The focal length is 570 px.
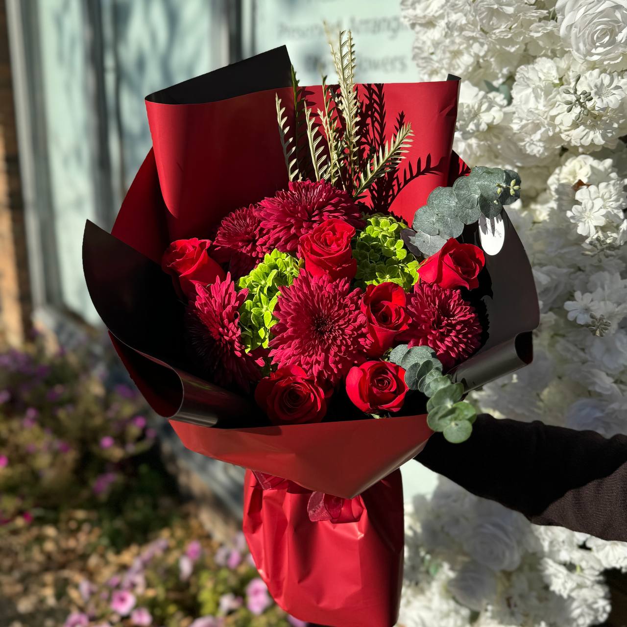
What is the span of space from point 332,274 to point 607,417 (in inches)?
22.7

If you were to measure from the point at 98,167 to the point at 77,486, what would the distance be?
1.66 m

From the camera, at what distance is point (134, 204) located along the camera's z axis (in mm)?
759

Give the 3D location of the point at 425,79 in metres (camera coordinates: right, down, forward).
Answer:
(0.23, -0.47, 1.14)

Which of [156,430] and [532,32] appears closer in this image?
[532,32]

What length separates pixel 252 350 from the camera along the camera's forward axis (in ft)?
2.27

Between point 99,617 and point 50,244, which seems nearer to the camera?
point 99,617

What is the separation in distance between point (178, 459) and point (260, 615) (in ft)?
3.70

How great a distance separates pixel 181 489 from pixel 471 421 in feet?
8.84

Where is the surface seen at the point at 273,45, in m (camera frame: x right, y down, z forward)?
(-0.14, -0.94, 2.01)

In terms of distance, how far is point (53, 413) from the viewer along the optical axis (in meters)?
3.12

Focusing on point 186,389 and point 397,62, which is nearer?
point 186,389

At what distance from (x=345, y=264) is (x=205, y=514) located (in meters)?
2.45

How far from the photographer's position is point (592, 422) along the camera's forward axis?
945 millimetres

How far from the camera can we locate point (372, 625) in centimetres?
86

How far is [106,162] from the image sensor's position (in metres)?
3.04

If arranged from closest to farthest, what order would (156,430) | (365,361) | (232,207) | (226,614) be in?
(365,361)
(232,207)
(226,614)
(156,430)

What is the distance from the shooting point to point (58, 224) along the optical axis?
3811 millimetres

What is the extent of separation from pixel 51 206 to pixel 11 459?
1754 millimetres

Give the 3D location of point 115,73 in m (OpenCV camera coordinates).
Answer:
(-1.00, -1.22, 2.89)

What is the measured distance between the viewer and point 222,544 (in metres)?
2.72

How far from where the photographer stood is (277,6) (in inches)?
76.6

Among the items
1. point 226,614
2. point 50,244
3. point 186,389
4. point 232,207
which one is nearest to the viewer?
point 186,389
